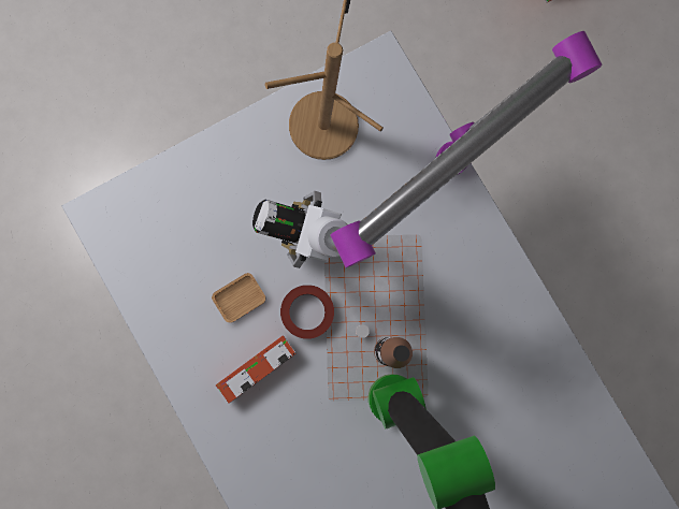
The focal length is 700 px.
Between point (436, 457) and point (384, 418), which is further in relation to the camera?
point (384, 418)

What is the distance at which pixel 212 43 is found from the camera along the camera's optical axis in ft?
8.217

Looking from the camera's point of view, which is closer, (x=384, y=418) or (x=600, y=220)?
(x=384, y=418)

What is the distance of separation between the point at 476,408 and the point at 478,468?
0.559m

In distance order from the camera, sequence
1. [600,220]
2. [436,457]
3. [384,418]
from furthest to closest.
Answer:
[600,220], [384,418], [436,457]

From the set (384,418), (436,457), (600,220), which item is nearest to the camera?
(436,457)

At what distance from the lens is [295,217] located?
1.367 metres

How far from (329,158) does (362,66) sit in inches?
9.10

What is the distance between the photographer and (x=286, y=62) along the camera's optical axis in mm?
2515

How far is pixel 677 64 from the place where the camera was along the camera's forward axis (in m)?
2.616

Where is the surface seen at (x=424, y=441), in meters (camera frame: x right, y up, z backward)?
(0.131, -0.288, -1.072)

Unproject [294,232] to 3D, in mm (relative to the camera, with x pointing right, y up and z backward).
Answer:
(-88, 43, -1369)

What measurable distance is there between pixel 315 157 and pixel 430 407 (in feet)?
1.960

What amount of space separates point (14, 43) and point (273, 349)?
1.709m

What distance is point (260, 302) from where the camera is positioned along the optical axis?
1.485 meters

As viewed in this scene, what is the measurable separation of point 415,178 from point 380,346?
42.7 cm

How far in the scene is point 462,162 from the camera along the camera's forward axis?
1095 mm

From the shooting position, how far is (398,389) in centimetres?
136.5

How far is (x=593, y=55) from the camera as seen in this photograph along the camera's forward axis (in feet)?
3.504

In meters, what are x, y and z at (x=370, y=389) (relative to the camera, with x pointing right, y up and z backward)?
(0.065, -0.287, -1.481)

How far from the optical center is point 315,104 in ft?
5.065

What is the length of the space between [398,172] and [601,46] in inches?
58.04
